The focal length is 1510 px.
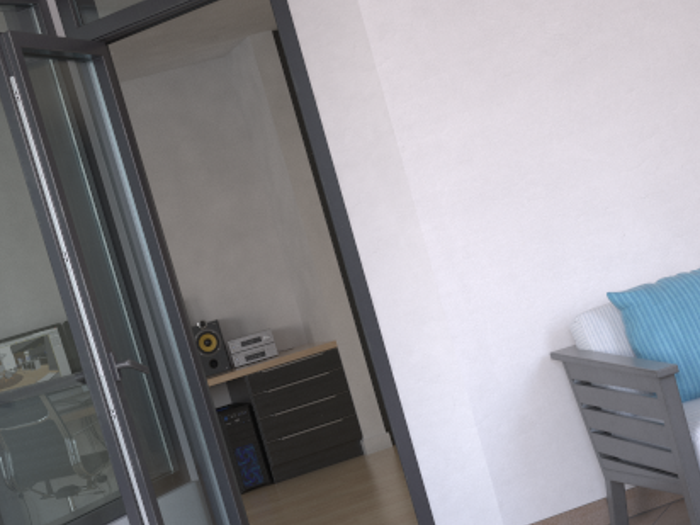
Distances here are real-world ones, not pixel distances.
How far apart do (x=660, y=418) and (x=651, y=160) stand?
1.23m

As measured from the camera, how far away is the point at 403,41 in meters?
5.16

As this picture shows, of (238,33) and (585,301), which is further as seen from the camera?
(238,33)

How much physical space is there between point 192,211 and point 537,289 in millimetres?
4911

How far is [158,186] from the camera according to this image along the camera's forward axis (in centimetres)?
979

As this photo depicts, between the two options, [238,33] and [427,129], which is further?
[238,33]

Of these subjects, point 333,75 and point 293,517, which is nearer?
point 333,75

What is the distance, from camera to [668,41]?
5.47 metres

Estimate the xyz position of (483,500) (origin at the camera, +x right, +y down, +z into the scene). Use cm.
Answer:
(46, 82, 515)

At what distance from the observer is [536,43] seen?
5308 millimetres

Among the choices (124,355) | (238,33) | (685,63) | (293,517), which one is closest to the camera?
(124,355)

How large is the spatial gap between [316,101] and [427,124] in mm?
389

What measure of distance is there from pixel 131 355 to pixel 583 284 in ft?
5.20

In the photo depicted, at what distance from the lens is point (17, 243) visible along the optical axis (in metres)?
5.15

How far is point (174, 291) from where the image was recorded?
18.1ft

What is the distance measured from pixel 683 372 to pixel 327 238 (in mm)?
4840

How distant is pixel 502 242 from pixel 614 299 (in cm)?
46

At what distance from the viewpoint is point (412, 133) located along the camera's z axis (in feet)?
16.9

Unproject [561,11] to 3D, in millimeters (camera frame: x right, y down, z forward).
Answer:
(727, -860, 5352)

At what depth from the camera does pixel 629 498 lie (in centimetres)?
529

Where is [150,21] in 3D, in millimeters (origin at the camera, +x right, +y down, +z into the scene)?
(-718, -860, 5496)

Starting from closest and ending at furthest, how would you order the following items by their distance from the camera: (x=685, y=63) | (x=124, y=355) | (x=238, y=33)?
1. (x=124, y=355)
2. (x=685, y=63)
3. (x=238, y=33)

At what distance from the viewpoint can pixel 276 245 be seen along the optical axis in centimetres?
1000
